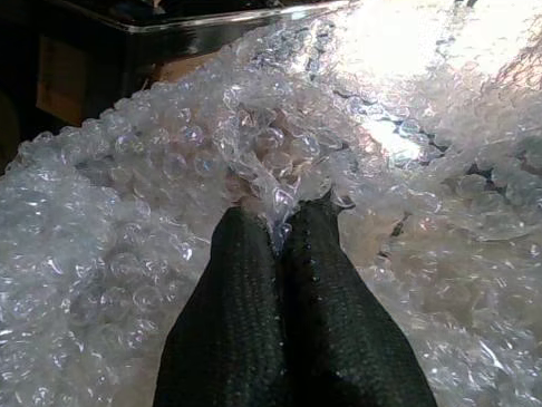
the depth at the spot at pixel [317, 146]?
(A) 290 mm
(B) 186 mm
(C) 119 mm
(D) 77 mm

(C)

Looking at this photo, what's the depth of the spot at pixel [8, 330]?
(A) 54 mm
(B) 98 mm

(B)

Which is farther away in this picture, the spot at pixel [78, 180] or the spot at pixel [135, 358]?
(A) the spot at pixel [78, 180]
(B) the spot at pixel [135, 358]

(A)

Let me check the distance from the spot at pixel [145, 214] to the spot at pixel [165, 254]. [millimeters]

16 mm.

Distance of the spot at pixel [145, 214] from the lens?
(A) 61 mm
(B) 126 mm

(B)

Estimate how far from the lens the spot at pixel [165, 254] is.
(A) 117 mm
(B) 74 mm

(A)

